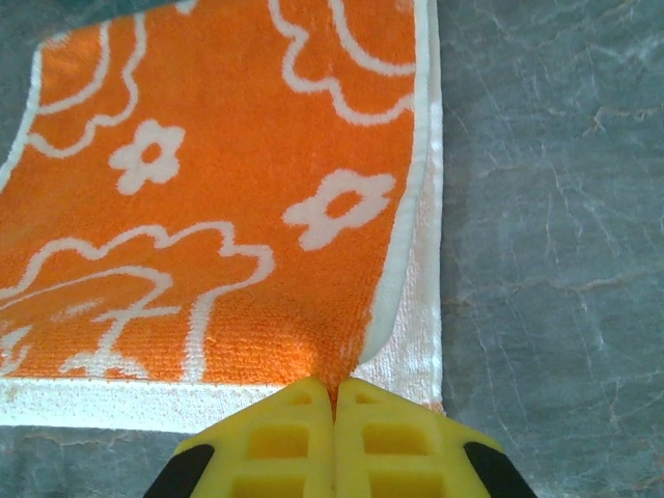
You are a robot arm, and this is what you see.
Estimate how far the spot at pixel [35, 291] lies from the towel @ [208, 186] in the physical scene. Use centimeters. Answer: My estimate is 9.2 cm.
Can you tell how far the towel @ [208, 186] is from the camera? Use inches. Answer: About 8.3 in.
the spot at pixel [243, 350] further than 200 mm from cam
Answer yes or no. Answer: No.
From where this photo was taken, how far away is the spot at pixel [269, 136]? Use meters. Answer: Close to 0.208 m.
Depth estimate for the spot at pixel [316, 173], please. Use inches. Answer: That's 7.5 in.
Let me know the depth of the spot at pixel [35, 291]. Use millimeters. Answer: About 185 mm.
